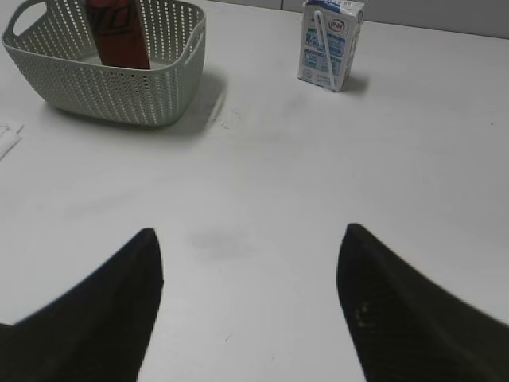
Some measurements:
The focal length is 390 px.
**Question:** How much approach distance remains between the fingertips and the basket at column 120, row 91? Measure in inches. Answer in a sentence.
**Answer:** Projected onto the approach axis, the distance from the fingertips to the basket at column 120, row 91 comes to 11.8 in.

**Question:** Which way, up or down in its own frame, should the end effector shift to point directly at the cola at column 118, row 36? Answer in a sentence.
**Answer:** To aim directly at the cola at column 118, row 36, the end effector must shift, in its own frame, up.

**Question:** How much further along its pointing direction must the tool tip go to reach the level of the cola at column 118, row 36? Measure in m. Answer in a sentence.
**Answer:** The forward offset of the cola at column 118, row 36 from the gripper's fingertips along the tool axis is 0.343 m.

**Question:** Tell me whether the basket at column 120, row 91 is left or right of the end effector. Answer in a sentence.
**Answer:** Relative to the gripper, the basket at column 120, row 91 is on the left.

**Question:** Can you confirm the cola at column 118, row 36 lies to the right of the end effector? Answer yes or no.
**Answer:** No

